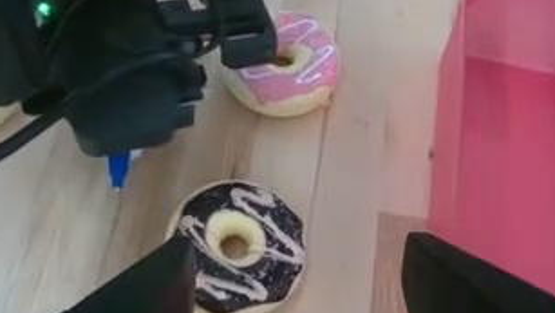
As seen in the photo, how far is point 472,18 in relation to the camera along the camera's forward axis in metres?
0.432

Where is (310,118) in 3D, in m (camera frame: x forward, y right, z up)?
(0.418, 0.023, 0.027)

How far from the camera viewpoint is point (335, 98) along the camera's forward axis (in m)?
0.429

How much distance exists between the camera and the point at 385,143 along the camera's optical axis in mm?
415

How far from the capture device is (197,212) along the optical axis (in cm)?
34.3

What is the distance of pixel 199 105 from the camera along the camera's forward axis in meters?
0.413

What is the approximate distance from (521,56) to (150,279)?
1.426 feet

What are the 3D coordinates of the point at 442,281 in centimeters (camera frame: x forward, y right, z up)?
(9.0, 2.5, -1.9)

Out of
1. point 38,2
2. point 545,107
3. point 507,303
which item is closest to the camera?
point 507,303

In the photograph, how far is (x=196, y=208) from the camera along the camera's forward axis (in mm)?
344

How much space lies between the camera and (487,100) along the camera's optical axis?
44.0cm

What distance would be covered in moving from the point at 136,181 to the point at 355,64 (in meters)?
0.186

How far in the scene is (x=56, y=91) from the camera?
26.4 cm

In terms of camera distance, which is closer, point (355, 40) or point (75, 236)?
point (75, 236)

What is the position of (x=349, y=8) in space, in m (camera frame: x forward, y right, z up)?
(0.473, 0.058, 0.119)

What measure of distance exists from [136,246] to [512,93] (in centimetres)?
29.7

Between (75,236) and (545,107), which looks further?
(545,107)

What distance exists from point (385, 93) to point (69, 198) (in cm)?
23.5

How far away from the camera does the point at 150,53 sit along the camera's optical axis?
0.847ft

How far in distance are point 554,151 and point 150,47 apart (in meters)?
0.308

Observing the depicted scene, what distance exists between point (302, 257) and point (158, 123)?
4.79 inches

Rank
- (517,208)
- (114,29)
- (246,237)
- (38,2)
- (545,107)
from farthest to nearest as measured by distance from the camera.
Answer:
(545,107), (517,208), (246,237), (114,29), (38,2)
